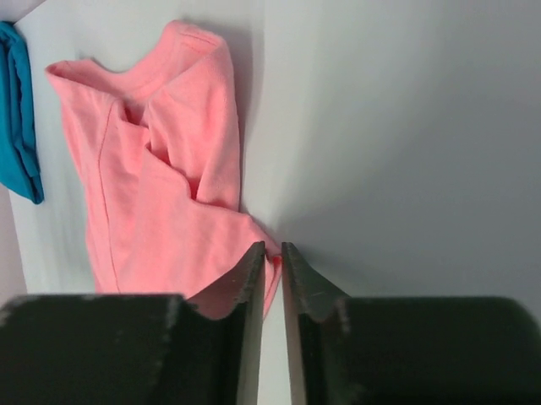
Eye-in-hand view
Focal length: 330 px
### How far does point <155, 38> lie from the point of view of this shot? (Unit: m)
0.204

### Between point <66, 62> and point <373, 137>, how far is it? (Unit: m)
0.273

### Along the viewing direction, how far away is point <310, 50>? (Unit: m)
0.129

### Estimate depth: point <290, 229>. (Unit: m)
0.153

